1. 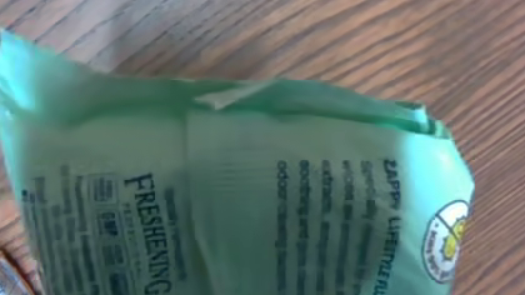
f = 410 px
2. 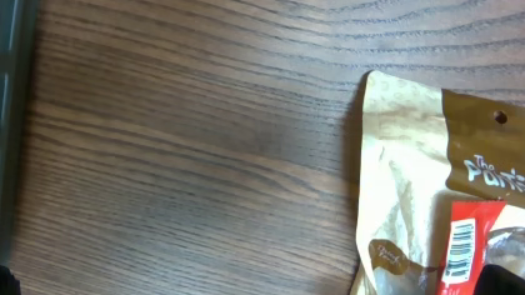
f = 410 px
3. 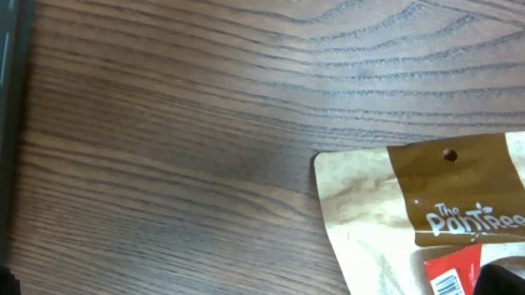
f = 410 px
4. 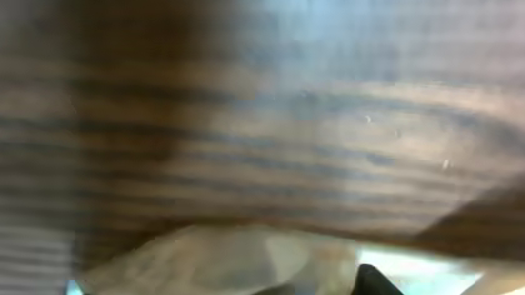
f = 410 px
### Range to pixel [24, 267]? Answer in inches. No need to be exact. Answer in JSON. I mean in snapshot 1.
{"value_in": 6}

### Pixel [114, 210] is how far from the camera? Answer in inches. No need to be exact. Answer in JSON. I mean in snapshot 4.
{"value_in": 4}

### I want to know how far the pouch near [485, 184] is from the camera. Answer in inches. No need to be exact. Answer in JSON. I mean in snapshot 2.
{"value_in": 8}

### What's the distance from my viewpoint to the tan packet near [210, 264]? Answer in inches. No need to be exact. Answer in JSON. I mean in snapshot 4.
{"value_in": 4}

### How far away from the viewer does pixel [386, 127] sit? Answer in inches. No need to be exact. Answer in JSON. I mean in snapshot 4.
{"value_in": 4}

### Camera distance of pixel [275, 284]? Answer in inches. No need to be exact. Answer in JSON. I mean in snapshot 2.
{"value_in": 10}

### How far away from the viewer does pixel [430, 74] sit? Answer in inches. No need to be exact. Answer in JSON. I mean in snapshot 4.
{"value_in": 4}

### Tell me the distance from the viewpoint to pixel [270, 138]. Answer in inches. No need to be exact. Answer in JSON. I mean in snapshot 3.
{"value_in": 10}

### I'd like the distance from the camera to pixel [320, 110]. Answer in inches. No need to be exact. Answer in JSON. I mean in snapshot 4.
{"value_in": 4}

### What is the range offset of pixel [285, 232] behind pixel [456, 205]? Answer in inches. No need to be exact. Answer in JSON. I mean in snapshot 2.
{"value_in": 2}

